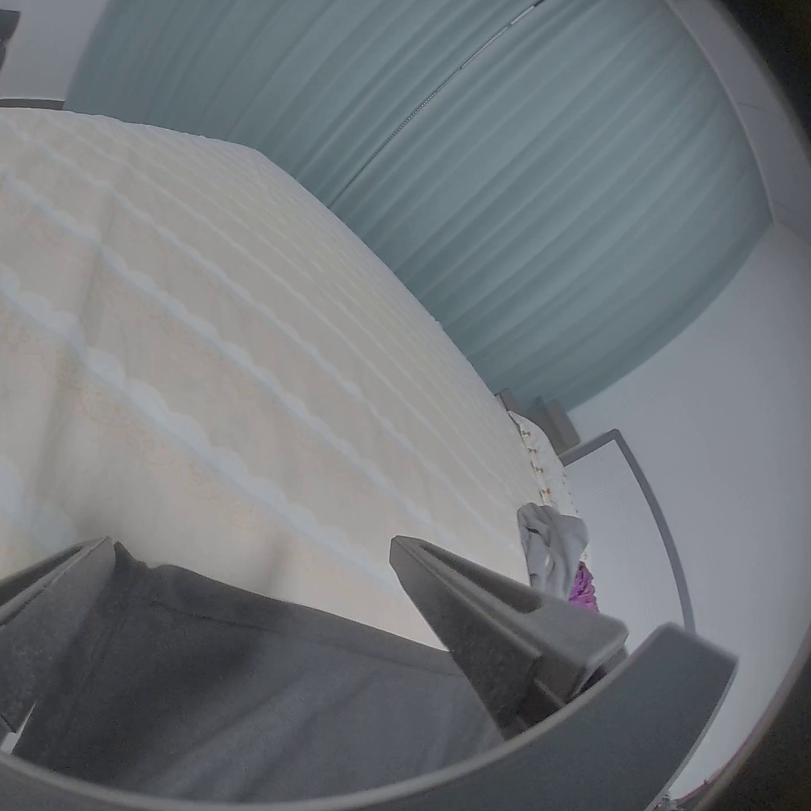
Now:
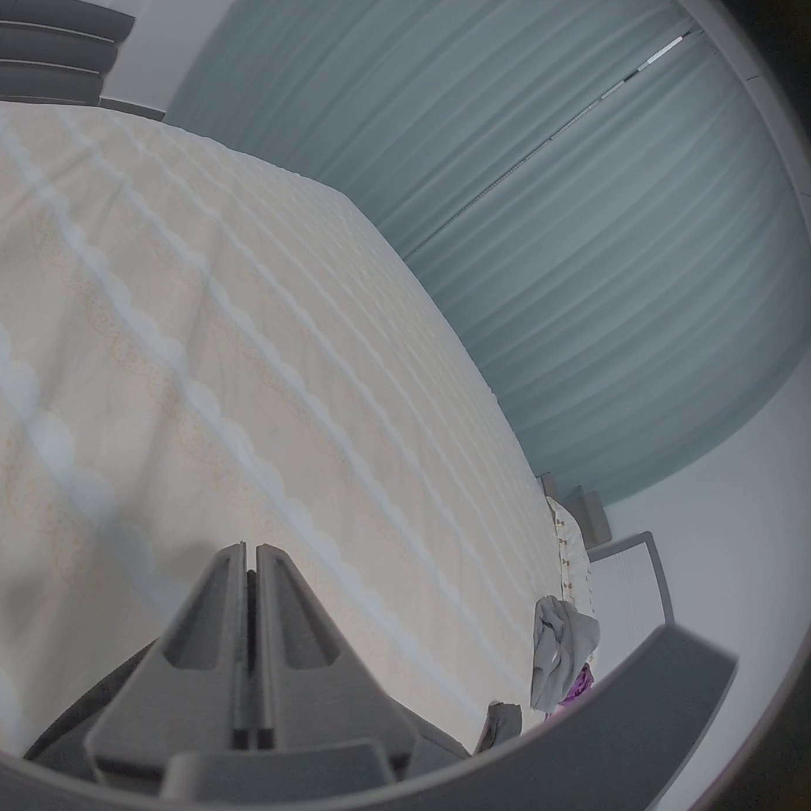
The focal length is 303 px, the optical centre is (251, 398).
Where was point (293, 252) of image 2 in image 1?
[197, 210]
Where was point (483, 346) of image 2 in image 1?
[421, 278]
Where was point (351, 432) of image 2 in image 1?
[279, 372]
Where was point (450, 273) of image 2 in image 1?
[377, 211]
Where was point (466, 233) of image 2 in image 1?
[386, 171]
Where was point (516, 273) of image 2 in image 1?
[442, 202]
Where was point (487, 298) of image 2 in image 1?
[417, 231]
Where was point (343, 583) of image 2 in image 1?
[294, 524]
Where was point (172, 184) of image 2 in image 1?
[59, 165]
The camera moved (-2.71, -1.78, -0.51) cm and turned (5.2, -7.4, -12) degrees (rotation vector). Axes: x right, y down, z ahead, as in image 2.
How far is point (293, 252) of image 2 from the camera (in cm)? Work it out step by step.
Match in image 1: (197, 210)
Lens distortion: too large to triangulate
Depth ≈ 34.2 cm
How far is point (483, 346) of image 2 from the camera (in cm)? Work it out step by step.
Match in image 1: (421, 278)
Lens distortion: too large to triangulate
Depth ≈ 112.1 cm
